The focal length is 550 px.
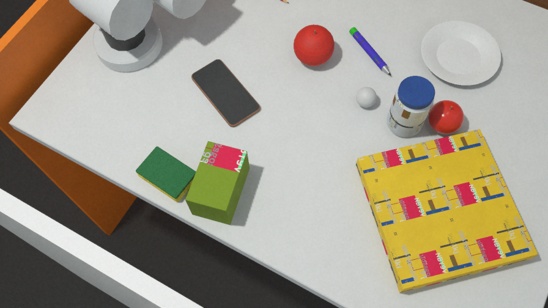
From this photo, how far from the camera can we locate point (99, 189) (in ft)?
5.16

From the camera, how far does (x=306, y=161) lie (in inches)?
40.26

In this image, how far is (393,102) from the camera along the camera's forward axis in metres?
0.98

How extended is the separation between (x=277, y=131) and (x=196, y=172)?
7.76 inches

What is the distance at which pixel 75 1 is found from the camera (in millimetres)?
1002

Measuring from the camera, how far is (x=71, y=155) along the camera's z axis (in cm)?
103.8

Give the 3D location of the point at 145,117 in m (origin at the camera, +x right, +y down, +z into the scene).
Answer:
(-0.251, -0.071, 1.070)

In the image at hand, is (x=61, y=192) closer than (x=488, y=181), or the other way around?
(x=488, y=181)

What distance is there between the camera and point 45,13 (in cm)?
106.6

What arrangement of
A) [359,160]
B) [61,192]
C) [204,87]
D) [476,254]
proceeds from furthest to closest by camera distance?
[61,192] → [204,87] → [359,160] → [476,254]

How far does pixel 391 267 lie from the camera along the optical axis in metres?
0.93

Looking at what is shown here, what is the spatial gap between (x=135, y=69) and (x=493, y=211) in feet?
2.40

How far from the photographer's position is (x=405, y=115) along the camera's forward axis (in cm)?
96.6

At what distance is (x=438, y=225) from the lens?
0.93 metres

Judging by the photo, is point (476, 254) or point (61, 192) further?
point (61, 192)

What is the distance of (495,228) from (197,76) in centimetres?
62.4

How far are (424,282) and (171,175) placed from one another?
0.47 metres

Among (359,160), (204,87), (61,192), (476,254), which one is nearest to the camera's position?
(476,254)

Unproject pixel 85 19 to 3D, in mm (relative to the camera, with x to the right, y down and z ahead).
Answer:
(-408, -291, 1184)

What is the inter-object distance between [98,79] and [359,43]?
0.54 metres

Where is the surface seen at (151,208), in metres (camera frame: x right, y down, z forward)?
(-0.404, 0.181, 1.806)

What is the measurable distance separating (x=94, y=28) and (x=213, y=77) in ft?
0.97

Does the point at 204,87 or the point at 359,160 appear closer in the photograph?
the point at 359,160
